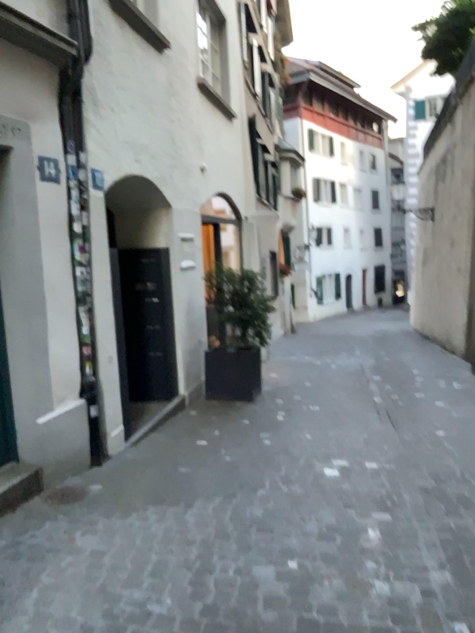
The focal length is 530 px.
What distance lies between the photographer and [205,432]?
4.97 m

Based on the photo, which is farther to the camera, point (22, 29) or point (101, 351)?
point (101, 351)

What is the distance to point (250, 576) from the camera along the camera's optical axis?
2.50 metres

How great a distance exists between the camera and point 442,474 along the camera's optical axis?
383 cm

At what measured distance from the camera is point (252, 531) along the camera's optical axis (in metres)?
2.96

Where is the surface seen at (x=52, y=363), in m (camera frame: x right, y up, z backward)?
(-1.25, -0.37, -3.61)

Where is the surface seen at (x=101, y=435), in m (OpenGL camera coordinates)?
(-1.06, -0.98, -4.15)

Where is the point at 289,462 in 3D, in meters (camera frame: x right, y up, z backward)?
(0.41, -1.19, -4.14)

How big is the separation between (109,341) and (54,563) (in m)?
1.97

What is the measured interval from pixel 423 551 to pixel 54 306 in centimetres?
270

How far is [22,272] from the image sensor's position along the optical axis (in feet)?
11.0

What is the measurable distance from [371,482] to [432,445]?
42.5 inches

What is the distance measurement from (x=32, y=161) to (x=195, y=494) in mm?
2388

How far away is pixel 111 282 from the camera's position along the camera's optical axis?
174 inches

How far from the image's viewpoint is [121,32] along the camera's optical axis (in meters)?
4.78

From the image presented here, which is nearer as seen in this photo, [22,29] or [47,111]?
[22,29]

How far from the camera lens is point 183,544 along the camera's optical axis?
2.81 metres

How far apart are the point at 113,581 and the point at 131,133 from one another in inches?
146

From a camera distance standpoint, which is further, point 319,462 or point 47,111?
point 319,462

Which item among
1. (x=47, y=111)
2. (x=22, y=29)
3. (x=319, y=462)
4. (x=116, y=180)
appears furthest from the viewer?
(x=116, y=180)

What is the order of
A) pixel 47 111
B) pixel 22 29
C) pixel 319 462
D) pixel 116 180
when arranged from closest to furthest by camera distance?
pixel 22 29
pixel 47 111
pixel 319 462
pixel 116 180

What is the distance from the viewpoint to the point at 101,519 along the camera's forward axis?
10.2 ft

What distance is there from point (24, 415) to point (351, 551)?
2184 millimetres
